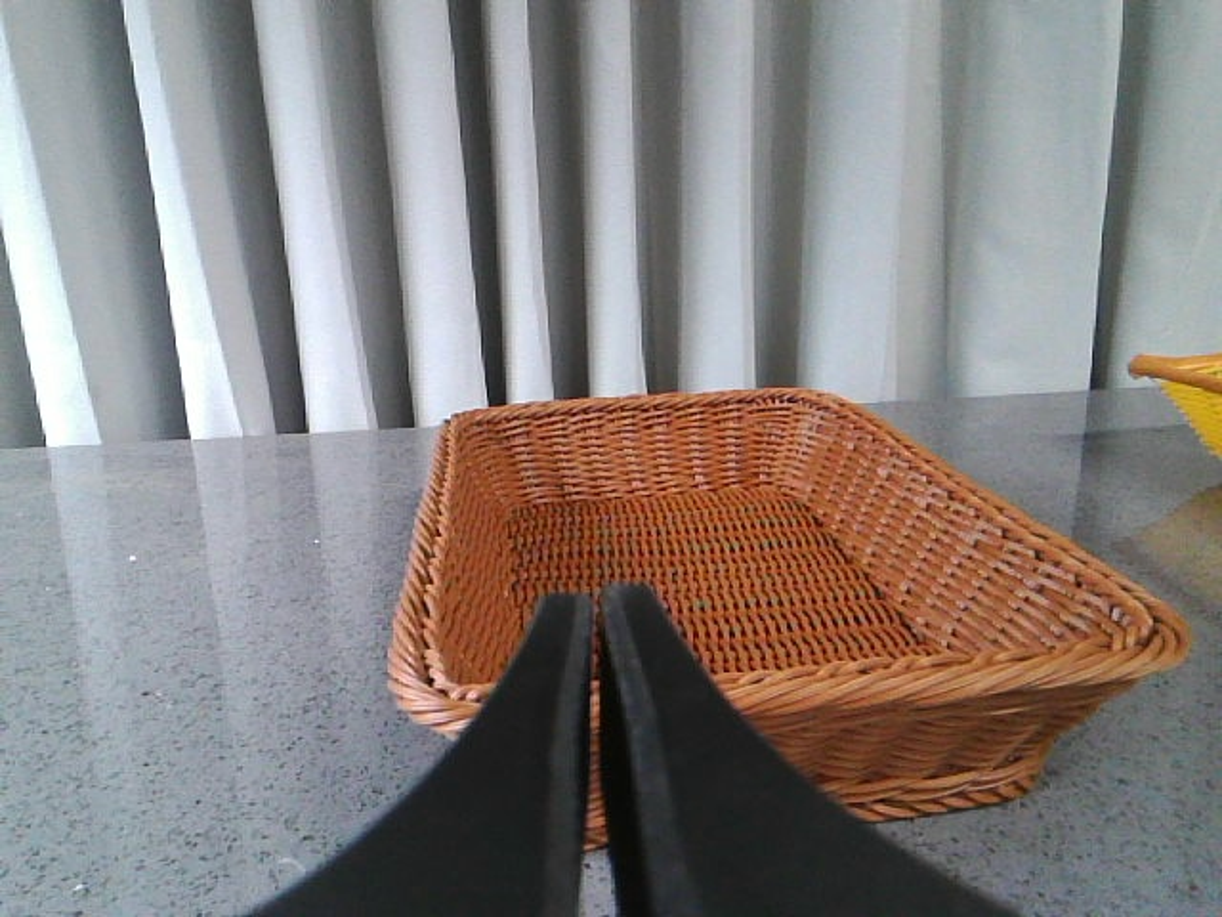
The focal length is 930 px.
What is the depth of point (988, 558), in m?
0.372
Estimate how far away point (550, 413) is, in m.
0.554
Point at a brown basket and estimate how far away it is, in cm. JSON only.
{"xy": [898, 625], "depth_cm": 39.9}
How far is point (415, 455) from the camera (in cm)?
68.0
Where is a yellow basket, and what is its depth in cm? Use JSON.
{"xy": [1190, 381], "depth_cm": 55.8}
